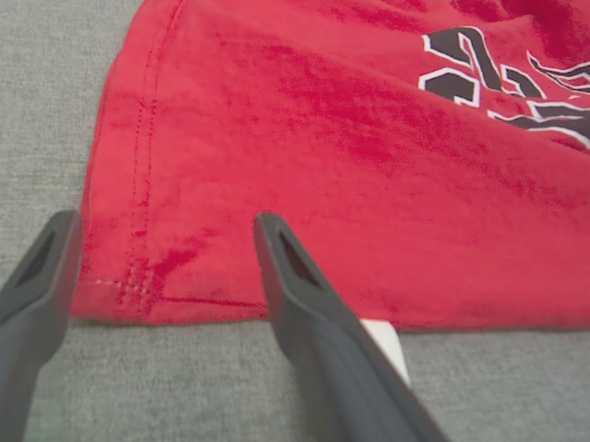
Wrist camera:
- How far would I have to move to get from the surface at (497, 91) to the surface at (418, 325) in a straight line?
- 146 millimeters
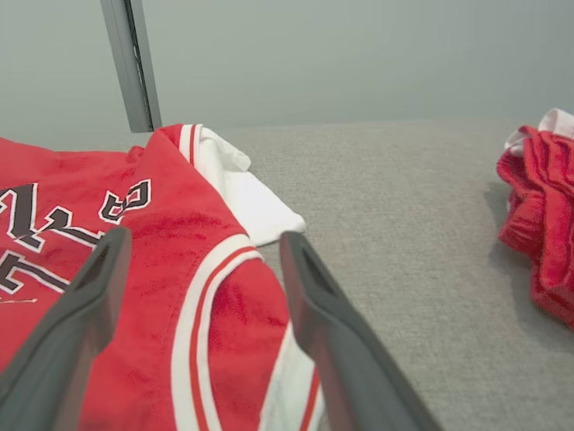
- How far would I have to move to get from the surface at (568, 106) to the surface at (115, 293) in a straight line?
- 845 millimeters
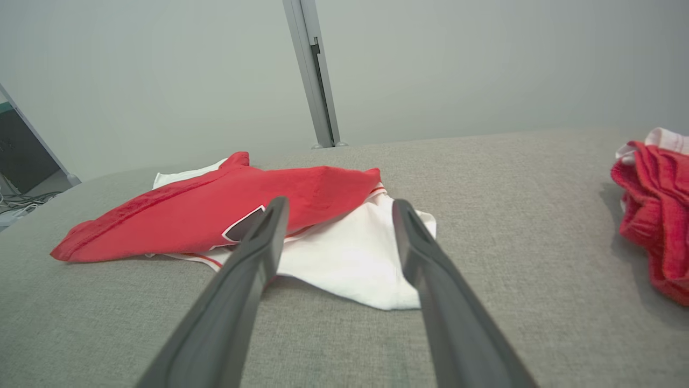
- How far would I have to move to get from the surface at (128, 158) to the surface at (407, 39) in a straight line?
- 946 millimeters
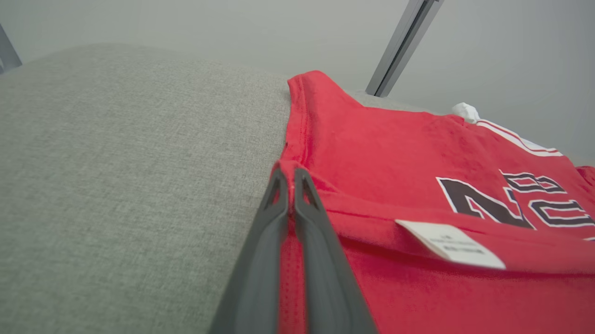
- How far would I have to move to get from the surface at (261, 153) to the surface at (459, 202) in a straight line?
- 162 millimeters
